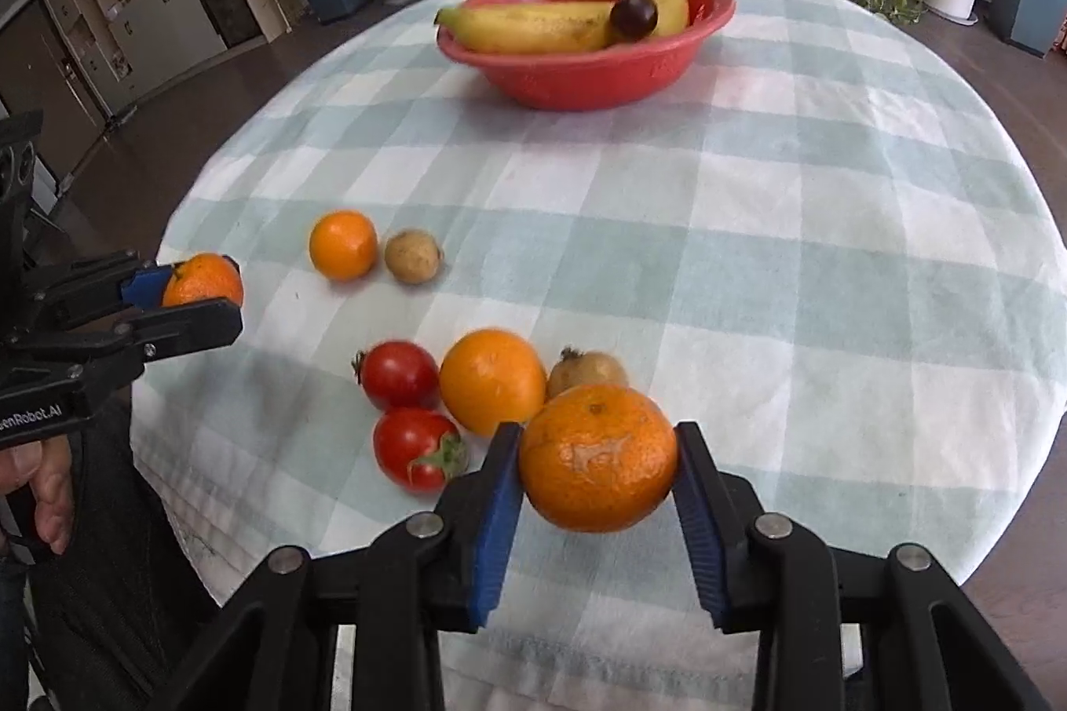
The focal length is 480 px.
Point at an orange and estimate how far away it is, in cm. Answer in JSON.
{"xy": [601, 447], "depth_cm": 9.9}
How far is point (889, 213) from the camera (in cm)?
20.6
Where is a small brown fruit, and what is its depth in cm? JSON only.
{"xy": [413, 256], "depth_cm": 20.7}
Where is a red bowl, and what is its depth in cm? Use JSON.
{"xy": [618, 75], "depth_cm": 23.9}
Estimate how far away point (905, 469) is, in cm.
14.4
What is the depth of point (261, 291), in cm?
23.7
